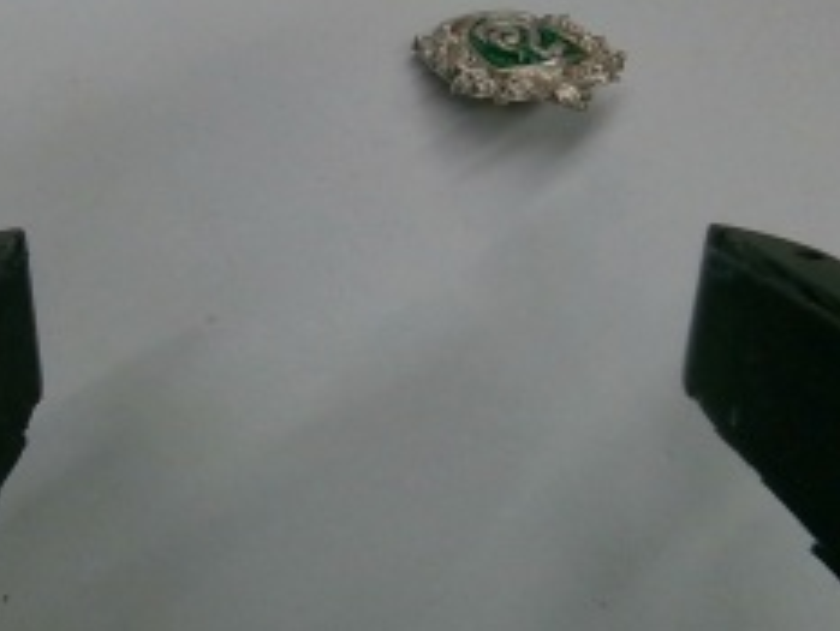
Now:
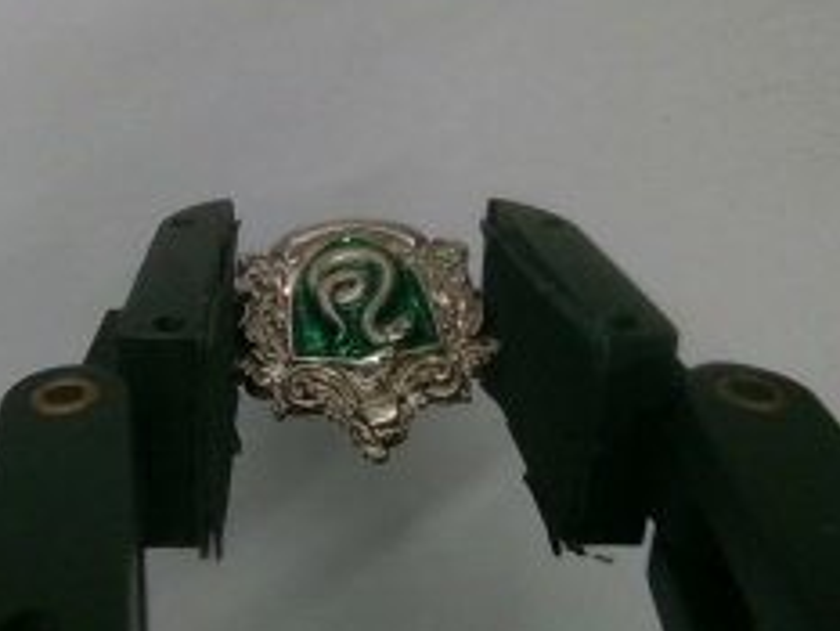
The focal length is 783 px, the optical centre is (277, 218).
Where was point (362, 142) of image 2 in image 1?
out of view
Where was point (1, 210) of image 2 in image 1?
out of view
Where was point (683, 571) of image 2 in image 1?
on the gripper
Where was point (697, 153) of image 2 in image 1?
out of view
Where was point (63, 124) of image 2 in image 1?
out of view
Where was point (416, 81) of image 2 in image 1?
out of view
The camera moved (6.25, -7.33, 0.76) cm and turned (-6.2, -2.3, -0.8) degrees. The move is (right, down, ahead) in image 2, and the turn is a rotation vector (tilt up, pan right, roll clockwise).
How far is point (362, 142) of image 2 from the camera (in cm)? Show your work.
Same point in image 1: out of view, so can't triangulate
Depth ≈ 16.2 cm
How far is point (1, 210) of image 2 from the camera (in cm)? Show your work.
Same point in image 1: out of view, so can't triangulate
Depth ≈ 15.6 cm
